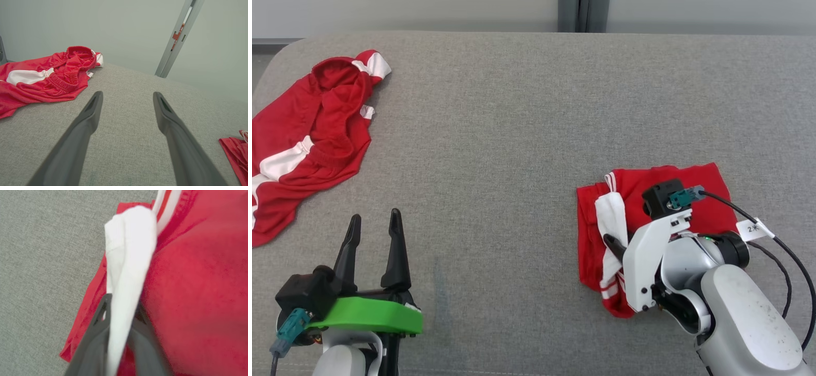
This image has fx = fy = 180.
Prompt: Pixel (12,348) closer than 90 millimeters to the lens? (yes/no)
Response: No.

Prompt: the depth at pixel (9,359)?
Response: About 161 millimeters.

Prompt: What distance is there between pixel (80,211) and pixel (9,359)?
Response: About 152 millimeters.

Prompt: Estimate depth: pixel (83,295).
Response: About 146 millimeters.

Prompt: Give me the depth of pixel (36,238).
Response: About 168 millimeters.

